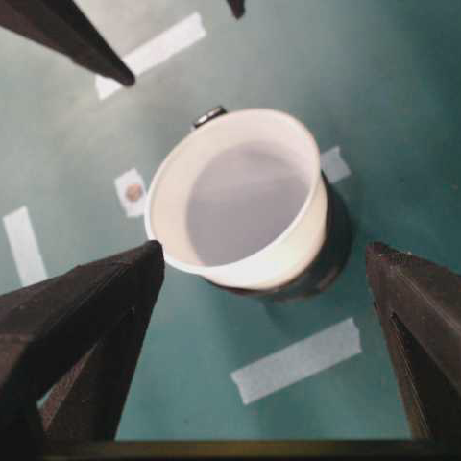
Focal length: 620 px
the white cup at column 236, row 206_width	8 centimeters.
